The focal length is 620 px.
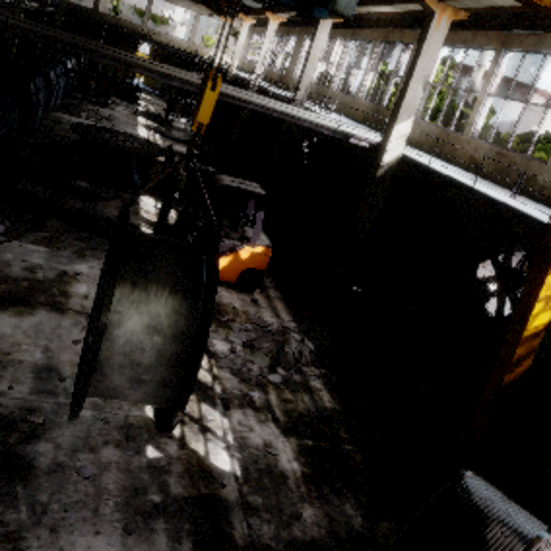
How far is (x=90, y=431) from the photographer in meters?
8.16

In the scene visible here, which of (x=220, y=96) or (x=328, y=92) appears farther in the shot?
(x=328, y=92)

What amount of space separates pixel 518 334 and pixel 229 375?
4748mm

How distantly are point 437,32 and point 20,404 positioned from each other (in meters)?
12.4

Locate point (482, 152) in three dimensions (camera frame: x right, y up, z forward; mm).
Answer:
(5767, 3485, 16880)

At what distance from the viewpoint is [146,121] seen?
35.5 meters

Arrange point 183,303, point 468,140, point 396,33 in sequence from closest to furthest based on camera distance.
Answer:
point 183,303
point 468,140
point 396,33

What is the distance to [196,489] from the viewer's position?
778 centimetres

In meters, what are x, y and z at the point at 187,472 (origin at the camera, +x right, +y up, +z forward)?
(-1.09, -2.42, 8.02)

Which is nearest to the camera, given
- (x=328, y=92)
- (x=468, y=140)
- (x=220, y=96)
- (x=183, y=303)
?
(x=183, y=303)

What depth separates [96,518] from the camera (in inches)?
270

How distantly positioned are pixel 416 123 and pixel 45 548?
18076 mm

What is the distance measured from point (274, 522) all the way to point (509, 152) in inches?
466

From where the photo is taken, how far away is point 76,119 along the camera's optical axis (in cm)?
2882

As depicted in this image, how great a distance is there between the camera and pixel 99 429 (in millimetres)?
8257

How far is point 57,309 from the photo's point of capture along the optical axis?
10.9m

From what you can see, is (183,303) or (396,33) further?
(396,33)

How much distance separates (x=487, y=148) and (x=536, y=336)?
9.71m

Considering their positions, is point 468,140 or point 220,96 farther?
point 468,140

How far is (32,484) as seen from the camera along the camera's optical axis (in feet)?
23.1

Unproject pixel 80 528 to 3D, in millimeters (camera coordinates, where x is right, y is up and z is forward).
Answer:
(-1993, -2566, 6679)

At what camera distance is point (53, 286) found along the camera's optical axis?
11695 mm

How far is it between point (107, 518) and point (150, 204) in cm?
1323
